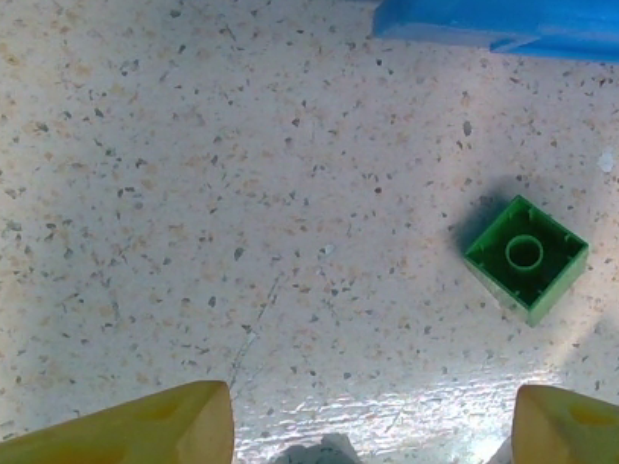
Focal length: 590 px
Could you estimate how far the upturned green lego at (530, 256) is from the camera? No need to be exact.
0.21 m
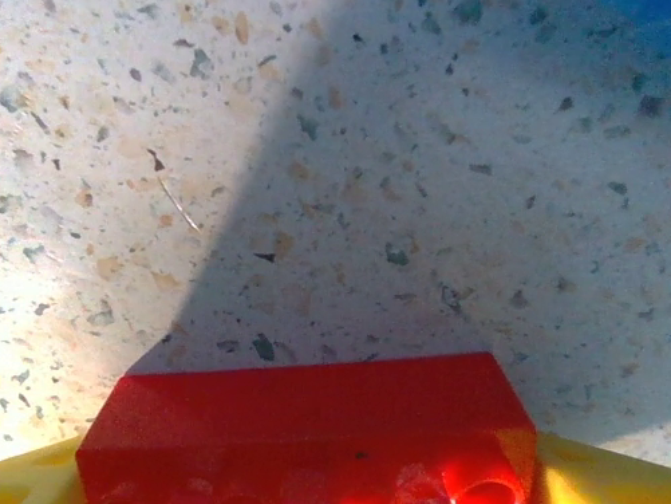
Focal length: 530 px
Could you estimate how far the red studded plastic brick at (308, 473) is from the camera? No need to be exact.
0.07 m
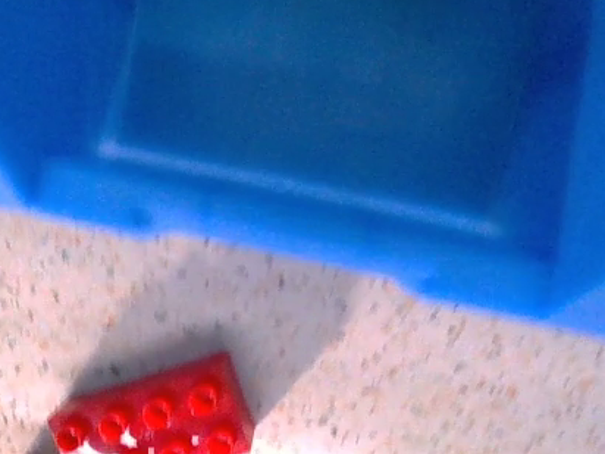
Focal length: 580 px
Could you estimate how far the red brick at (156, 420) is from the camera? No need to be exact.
0.18 m
